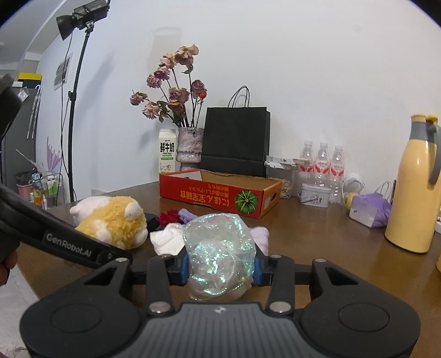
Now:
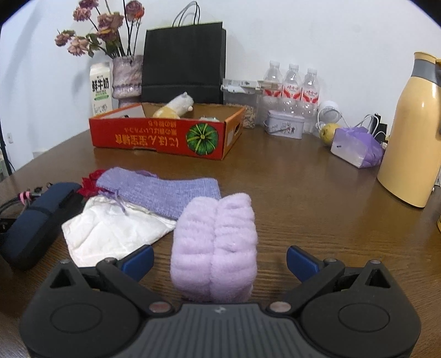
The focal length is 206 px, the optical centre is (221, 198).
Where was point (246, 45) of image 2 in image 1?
[286, 126]
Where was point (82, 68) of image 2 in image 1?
[150, 128]
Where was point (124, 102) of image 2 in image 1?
[185, 165]
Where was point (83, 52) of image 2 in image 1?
[155, 117]
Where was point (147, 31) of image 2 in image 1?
[208, 108]
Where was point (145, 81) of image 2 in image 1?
[204, 152]
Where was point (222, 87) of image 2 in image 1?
[266, 163]
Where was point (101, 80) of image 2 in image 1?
[168, 144]
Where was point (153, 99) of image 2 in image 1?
[210, 168]
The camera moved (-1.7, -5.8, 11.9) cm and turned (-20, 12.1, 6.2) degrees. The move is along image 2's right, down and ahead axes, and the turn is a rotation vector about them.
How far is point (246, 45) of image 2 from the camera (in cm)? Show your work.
In image 1: (286, 126)
Lens distortion: too large to triangulate
Estimated depth ≈ 52.6 cm
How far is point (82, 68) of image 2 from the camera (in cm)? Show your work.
In image 1: (150, 128)
Lens distortion: too large to triangulate
Estimated depth ≈ 60.6 cm
